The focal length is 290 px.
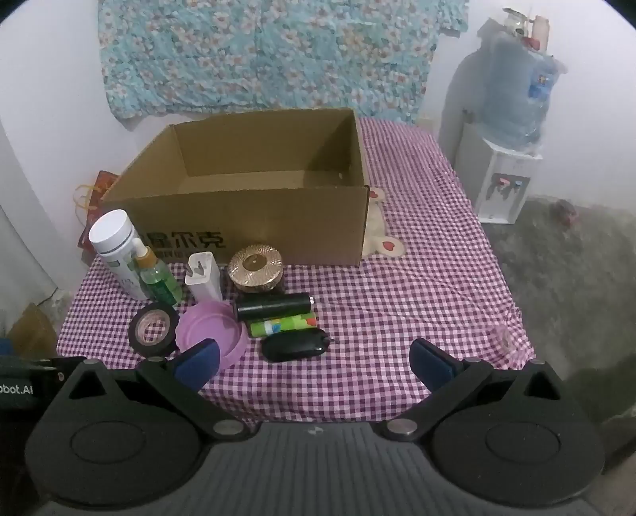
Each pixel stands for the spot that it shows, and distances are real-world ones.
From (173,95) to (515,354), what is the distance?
4.061 feet

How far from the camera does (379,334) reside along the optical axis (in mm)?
286

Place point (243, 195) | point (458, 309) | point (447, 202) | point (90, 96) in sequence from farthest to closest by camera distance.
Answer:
point (90, 96)
point (447, 202)
point (458, 309)
point (243, 195)

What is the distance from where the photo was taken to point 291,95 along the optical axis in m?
0.923

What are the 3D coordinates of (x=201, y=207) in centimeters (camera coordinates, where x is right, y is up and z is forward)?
(-11.5, 6.3, 27.8)

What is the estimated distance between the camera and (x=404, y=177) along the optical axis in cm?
45.6

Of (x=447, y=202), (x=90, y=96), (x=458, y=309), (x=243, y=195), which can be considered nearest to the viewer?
(x=243, y=195)

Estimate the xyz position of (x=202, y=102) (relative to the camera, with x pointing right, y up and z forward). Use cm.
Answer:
(-42.4, 63.2, 92.3)

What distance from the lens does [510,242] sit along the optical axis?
0.993 metres

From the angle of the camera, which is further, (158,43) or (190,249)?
(158,43)

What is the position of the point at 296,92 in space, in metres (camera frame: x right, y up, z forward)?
(-0.070, 0.630, 0.913)

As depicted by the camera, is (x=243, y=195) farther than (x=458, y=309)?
No

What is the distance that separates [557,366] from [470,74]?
3.466 feet

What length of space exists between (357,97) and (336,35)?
0.248 meters

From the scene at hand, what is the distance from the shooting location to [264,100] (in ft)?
3.069

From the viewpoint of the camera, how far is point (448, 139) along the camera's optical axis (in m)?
1.040

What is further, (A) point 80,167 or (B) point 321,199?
(A) point 80,167

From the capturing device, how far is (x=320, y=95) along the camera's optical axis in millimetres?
923

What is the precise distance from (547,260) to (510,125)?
55.8cm

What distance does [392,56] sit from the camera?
79.7 centimetres

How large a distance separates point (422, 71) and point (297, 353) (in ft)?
3.392

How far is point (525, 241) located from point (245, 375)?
120.3 cm

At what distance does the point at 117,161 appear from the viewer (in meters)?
0.937
